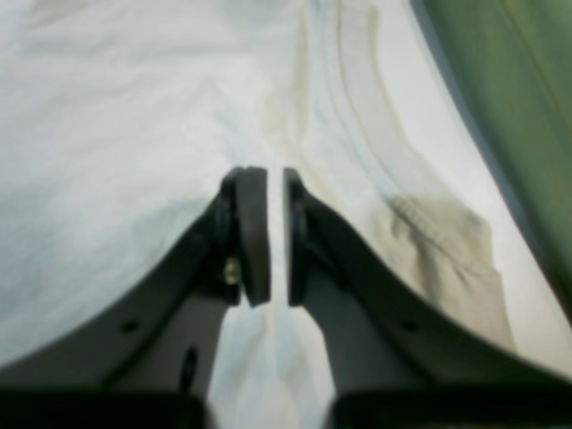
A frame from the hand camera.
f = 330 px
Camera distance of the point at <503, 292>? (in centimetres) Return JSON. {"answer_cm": 17.6}
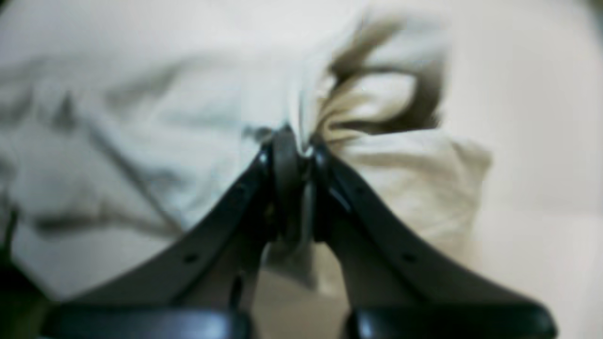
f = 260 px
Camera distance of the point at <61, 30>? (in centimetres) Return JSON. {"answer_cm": 35.1}
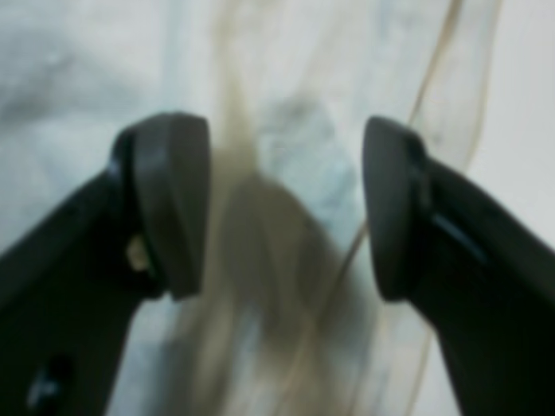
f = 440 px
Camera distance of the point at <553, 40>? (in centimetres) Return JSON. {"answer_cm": 11.3}
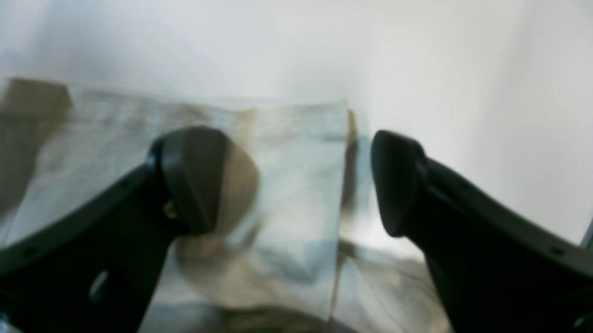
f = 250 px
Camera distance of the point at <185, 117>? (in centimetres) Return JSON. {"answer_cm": 11.1}
